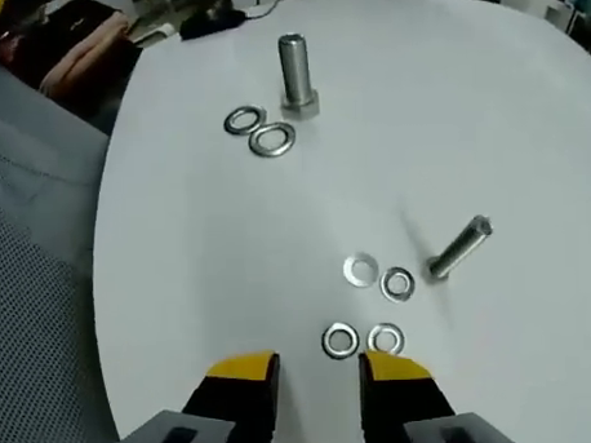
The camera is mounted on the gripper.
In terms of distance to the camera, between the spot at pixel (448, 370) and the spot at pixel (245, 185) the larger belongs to the spot at pixel (245, 185).
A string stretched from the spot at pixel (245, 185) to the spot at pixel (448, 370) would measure 6.7 in.
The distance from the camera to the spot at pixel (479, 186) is 6.4 in.
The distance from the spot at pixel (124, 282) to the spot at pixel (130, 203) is 2.7 in.
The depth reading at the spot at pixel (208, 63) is 11.4 in.
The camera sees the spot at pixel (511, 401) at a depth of 3.7 in.
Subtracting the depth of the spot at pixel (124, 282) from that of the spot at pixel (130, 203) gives 1.3 in.
